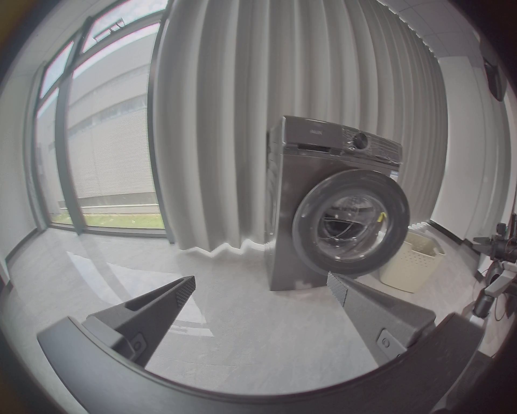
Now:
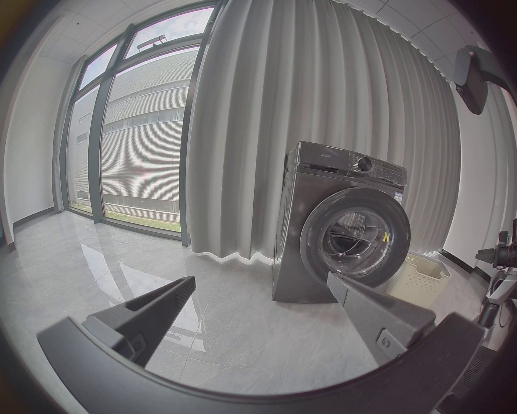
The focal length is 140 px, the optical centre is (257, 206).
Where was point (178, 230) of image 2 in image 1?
[162, 227]
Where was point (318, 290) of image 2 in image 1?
[315, 275]
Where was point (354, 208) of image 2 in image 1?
[349, 191]
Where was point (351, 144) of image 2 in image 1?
[338, 118]
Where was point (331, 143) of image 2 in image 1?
[317, 117]
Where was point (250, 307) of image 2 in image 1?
[248, 301]
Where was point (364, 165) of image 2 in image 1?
[360, 142]
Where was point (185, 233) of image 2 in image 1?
[168, 229]
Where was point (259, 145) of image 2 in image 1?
[237, 125]
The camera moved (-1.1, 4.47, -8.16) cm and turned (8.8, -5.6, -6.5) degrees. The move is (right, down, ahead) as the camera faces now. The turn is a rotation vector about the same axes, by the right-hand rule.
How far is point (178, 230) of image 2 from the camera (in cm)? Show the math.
Same point in image 1: (162, 227)
Lens distortion: too large to triangulate
Depth: about 131.2 cm
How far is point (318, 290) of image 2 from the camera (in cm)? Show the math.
Same point in image 1: (315, 275)
Lens distortion: too large to triangulate
Depth: about 65.8 cm
